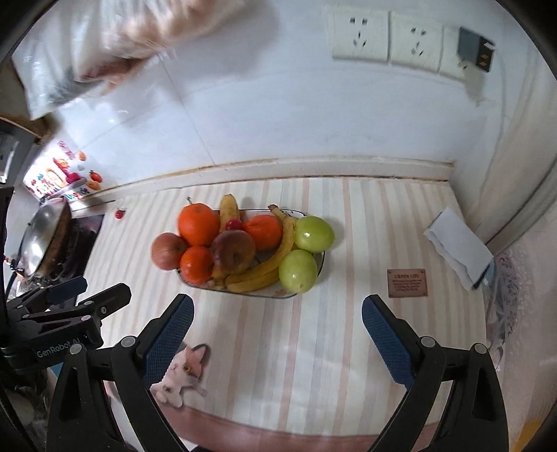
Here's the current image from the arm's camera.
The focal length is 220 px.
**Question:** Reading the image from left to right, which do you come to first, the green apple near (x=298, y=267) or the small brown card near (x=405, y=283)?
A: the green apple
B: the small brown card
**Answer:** A

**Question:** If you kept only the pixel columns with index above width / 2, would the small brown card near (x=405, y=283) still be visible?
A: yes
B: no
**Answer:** A

